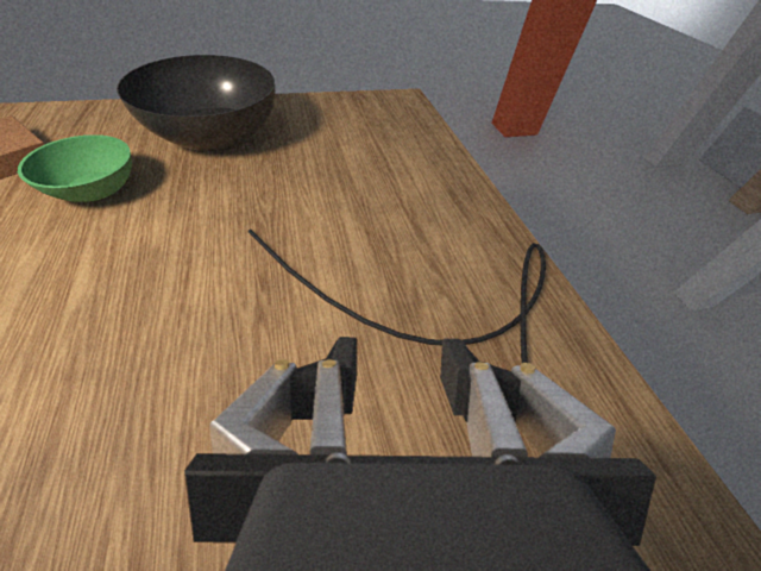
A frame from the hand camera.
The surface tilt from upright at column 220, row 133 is 25 degrees.
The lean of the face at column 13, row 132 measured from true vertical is 90 degrees.
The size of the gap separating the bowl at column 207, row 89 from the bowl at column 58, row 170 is 3 centimeters.
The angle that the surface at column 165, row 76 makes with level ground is 72 degrees.
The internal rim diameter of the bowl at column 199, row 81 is 17 centimeters.
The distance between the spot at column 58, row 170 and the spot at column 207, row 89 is 22 centimeters.
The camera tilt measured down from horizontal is 51 degrees.
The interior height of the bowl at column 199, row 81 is 6 centimeters.
